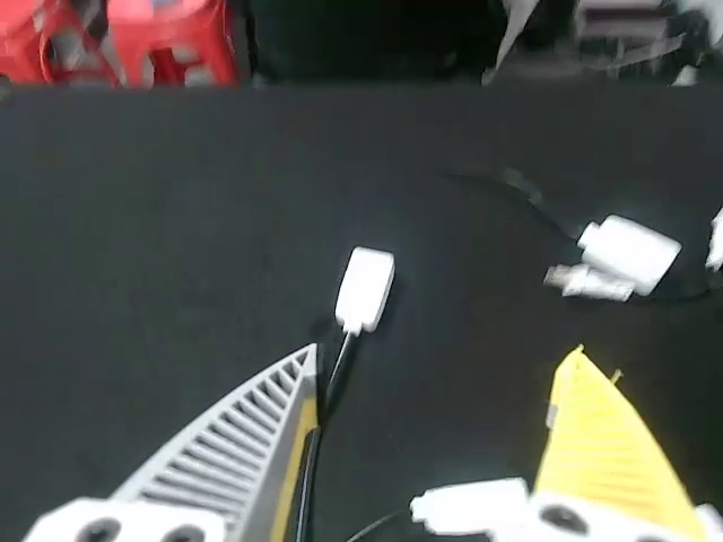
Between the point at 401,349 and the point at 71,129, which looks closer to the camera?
the point at 401,349

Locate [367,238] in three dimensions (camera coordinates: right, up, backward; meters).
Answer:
(0.013, 0.018, -0.354)

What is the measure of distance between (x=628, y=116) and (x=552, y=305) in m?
0.168

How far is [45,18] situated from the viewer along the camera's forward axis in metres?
1.235

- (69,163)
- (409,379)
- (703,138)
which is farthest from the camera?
(69,163)

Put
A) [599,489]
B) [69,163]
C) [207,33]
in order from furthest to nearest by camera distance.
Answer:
[207,33]
[69,163]
[599,489]

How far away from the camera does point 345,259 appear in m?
0.348

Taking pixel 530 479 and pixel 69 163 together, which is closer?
pixel 530 479

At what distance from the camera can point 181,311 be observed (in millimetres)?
343

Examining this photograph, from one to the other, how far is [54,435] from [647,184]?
0.416 meters

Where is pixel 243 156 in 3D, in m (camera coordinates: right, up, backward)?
(-0.082, 0.084, -0.399)

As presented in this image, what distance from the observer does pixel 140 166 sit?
405 mm

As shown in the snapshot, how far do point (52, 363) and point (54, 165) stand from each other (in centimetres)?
17.0

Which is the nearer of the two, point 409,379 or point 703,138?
point 409,379

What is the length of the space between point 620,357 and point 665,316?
0.040 m

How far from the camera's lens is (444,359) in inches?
12.18

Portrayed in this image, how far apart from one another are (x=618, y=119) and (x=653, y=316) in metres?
0.156

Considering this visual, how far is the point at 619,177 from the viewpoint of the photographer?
0.357m

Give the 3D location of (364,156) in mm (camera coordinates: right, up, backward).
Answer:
(11, 82, -387)

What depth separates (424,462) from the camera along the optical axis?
0.933 feet

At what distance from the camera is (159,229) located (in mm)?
375

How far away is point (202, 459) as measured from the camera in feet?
0.290

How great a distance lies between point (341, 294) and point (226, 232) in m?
0.103
